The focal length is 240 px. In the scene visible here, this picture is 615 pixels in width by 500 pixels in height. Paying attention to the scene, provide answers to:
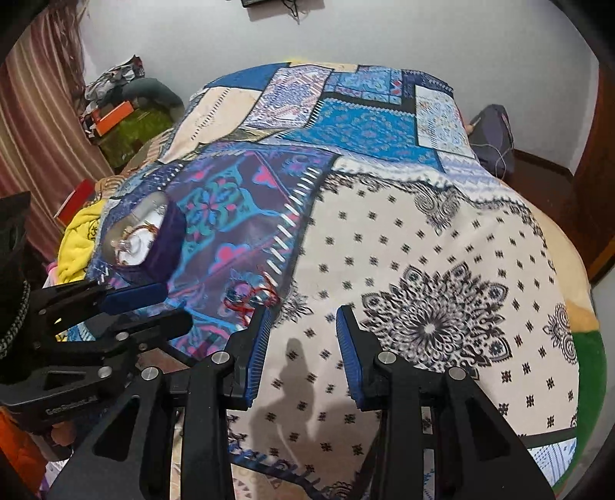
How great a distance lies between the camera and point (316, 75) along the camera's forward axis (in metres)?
0.506

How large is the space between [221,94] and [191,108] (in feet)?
0.295

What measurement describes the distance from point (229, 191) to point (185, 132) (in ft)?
1.377

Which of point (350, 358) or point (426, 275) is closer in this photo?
point (350, 358)

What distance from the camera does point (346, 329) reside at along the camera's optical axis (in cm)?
10.1

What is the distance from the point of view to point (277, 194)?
212 millimetres

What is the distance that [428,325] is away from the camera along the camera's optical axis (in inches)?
4.98

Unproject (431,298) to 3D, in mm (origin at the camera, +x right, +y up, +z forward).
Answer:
(88, -29, 139)

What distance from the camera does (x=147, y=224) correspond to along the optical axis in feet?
0.683

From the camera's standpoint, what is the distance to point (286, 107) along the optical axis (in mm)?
487

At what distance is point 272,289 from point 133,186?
387 millimetres

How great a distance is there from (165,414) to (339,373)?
0.106 metres

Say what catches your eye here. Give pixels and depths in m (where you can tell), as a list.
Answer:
- red thread jewelry (252,294)
- jewelry box (144,240): 0.199 m
- bedspread (423,239): 0.172 m

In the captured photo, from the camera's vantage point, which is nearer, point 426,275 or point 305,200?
point 426,275

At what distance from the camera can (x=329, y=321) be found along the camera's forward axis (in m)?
0.164

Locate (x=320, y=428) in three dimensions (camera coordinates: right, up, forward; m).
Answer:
(0.011, -0.097, 0.107)

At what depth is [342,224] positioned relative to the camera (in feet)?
0.621

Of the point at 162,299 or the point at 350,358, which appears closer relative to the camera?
the point at 350,358
